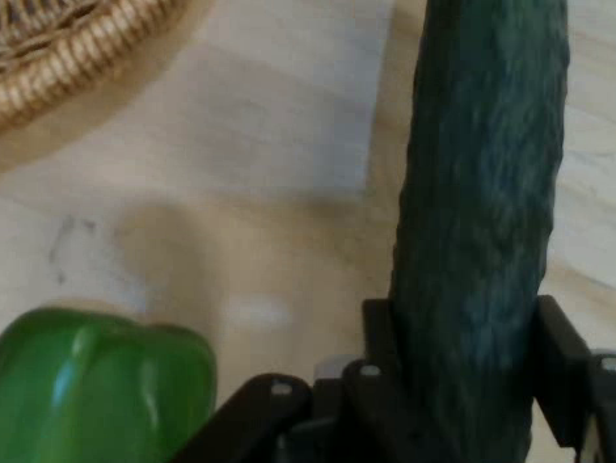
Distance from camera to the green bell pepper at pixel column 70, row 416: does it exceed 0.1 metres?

yes

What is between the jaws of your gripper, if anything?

A dark green cucumber

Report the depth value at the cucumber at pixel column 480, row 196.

Depth: 0.159 metres.

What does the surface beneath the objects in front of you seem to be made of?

Light-coloured wood

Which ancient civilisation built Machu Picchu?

Machu Picchu was built by the Inca civilisation.

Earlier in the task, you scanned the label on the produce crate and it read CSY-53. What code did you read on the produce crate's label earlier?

The label on the produce crate read CSY-53.

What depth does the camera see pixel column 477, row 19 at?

Depth: 0.159 metres.

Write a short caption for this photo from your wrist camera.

Vegetables and a basket on a table

